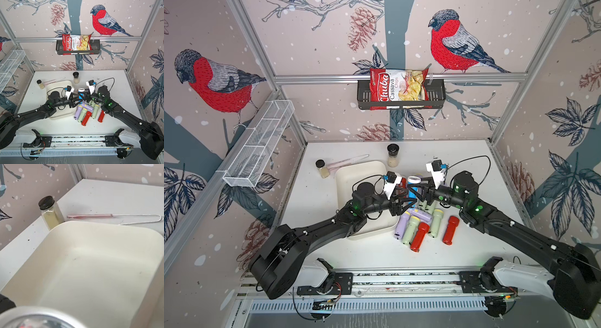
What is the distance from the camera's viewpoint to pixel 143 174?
680 millimetres

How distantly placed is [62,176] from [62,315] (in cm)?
79.5

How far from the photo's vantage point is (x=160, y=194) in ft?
1.94

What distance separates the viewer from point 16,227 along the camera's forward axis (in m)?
0.76

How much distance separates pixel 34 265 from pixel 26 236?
244mm

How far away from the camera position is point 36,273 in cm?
45.6

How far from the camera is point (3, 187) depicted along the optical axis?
686 mm

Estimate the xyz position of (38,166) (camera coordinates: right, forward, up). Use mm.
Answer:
(-159, 751, 267)

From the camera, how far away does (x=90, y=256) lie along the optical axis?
0.50 metres

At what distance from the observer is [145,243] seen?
41.9 cm

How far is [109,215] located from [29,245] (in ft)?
0.80

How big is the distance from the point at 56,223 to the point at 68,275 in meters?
0.15

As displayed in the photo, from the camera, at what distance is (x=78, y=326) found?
0.09 metres

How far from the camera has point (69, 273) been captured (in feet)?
1.60

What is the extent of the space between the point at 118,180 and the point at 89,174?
0.13 meters

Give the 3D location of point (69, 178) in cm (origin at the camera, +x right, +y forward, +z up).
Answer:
(-5.5, 85.4, 25.1)

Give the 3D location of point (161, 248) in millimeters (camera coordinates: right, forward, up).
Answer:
(127, 389, -4)
